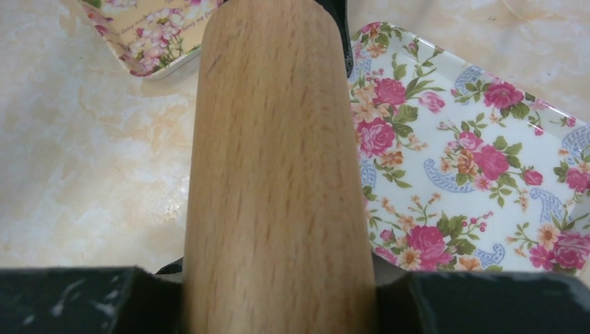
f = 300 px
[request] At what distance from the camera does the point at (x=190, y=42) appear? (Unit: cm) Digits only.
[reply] 26.5
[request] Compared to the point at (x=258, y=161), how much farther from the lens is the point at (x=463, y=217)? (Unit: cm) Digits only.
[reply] 14.9
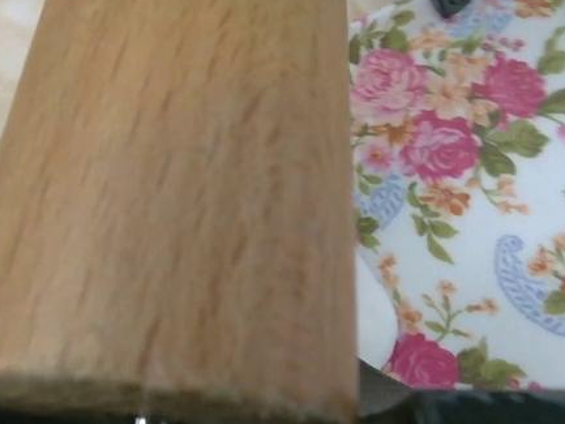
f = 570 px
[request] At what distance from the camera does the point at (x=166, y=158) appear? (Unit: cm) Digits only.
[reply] 6.4
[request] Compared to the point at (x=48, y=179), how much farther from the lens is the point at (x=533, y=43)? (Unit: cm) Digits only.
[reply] 18.6
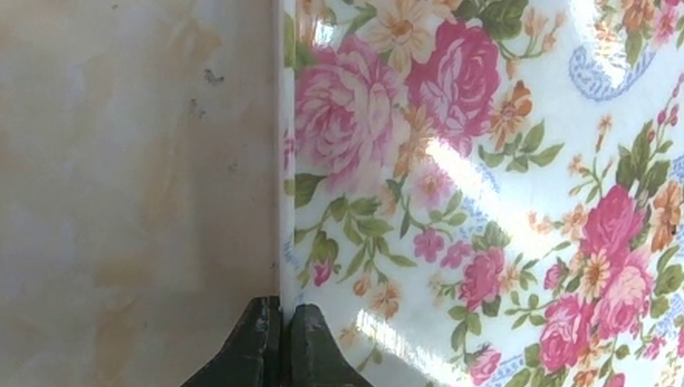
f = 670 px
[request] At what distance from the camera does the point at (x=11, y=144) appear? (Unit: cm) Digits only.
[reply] 11.1
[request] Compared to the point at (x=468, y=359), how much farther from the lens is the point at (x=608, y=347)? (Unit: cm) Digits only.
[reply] 4.3
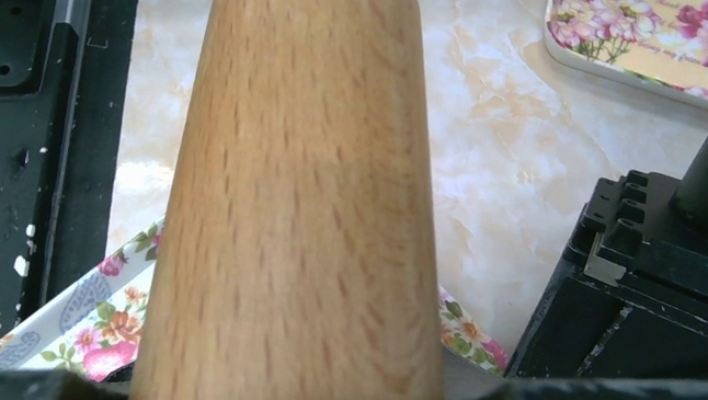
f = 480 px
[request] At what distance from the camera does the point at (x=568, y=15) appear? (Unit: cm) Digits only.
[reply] 29.6
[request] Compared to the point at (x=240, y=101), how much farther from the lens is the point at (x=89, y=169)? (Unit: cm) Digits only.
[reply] 16.8
